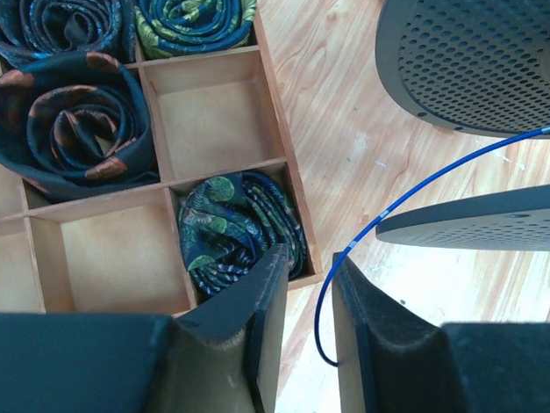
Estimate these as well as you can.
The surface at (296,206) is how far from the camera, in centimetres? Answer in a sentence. The camera sees the surface at (296,206) at a depth of 26.5cm.
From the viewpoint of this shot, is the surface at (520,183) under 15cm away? no
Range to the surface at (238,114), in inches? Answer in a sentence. From the lens, the surface at (238,114) is about 12.3in away.
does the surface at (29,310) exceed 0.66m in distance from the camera no
